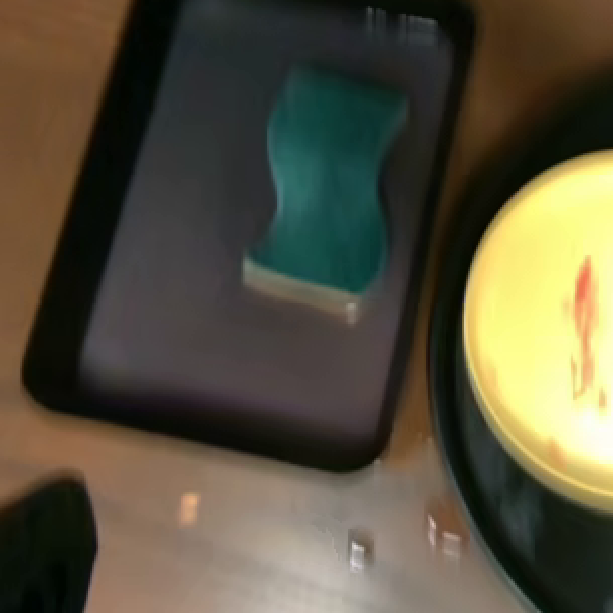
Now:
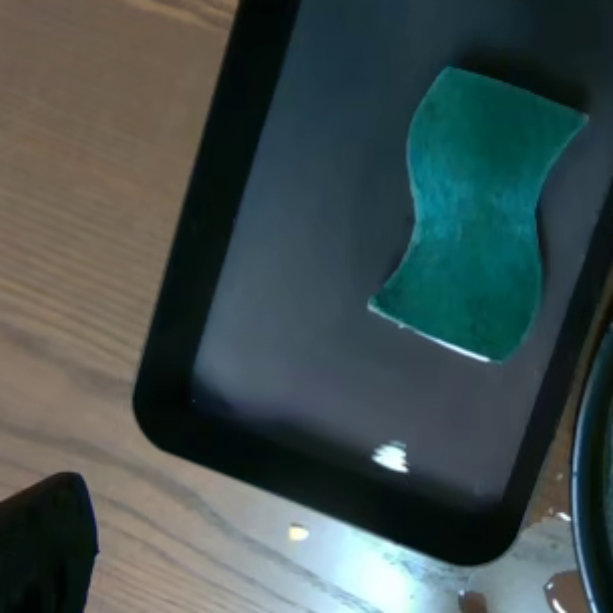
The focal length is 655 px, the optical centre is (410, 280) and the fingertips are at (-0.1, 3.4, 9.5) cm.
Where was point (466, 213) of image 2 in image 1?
[320, 183]
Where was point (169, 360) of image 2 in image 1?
[59, 343]
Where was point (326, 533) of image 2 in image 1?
[214, 495]
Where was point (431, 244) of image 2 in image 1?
[294, 208]
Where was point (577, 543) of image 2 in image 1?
[446, 464]
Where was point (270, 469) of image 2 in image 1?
[162, 422]
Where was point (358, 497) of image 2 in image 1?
[245, 437]
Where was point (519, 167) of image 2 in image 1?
[359, 144]
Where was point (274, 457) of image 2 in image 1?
[164, 418]
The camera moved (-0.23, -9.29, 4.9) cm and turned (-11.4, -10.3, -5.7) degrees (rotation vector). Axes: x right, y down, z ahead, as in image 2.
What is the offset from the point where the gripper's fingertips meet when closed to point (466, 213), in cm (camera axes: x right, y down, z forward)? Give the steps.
Same point in image 1: (320, 183)
Lens distortion: small
Corrected for the turn = (320, 183) rotated by (11.4, 10.3, 5.7) degrees = (454, 42)
Shift in y = 42 − 213 = -171 px
Pixels from centre = 42 − 280 = -238 px
Depth = (focal length × move down − pixels from centre × move ahead) / shift = (655 × (-9.29) − (-238) × 4.9) / (-171) = (-6084.95 − (-1166.2)) / (-171) = -4918.75 / (-171) = 28.8 cm
Right of the camera = (x − centre x) × depth / focal length = (466 − 410) × 28.8 / 655 = 2.5 cm
Down from the camera = (y − centre y) × depth / focal length = (213 − 280) × 28.8 / 655 = -2.9 cm
Offset = (right, down, depth) − fingertips = (2.5, -2.9, 28.8) − (-0.1, 3.4, 9.5) = (2.6, -6.3, 19.3) cm
Between the fingers? no
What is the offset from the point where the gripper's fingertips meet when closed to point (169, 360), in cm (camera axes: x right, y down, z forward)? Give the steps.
Same point in image 1: (59, 343)
Lens distortion: small
Corrected for the turn = (59, 343) rotated by (11.4, 10.3, 5.7) degrees = (199, 185)
Shift in y = 185 − 360 = -175 px
Pixels from centre = 185 − 280 = -95 px
Depth = (focal length × move down − pixels from centre × move ahead) / shift = (655 × (-9.29) − (-95) × 4.9) / (-175) = (-6084.95 − (-465.5)) / (-175) = -5619.45 / (-175) = 32.1 cm
Right of the camera = (x − centre x) × depth / focal length = (169 − 410) × 32.1 / 655 = -11.8 cm
Down from the camera = (y − centre y) × depth / focal length = (360 − 280) × 32.1 / 655 = 3.9 cm
Offset = (right, down, depth) − fingertips = (-11.8, 3.9, 32.1) − (-0.1, 3.4, 9.5) = (-11.7, 0.5, 22.6) cm
Between the fingers? no
